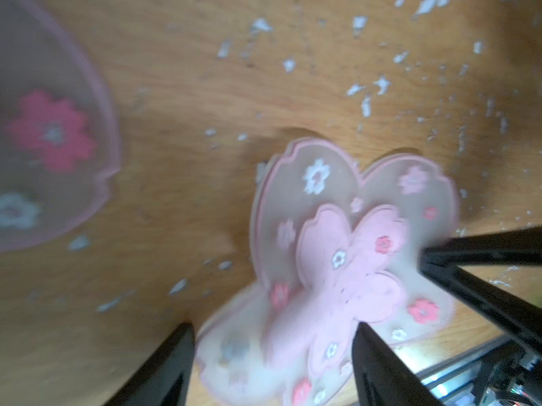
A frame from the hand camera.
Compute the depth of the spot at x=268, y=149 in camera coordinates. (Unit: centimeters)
~9.1 cm

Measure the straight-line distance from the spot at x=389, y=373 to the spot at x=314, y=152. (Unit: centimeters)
~7.5 cm

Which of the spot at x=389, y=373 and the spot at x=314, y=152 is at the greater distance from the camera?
the spot at x=314, y=152

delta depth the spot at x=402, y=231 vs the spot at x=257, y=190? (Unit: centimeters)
~4.2 cm

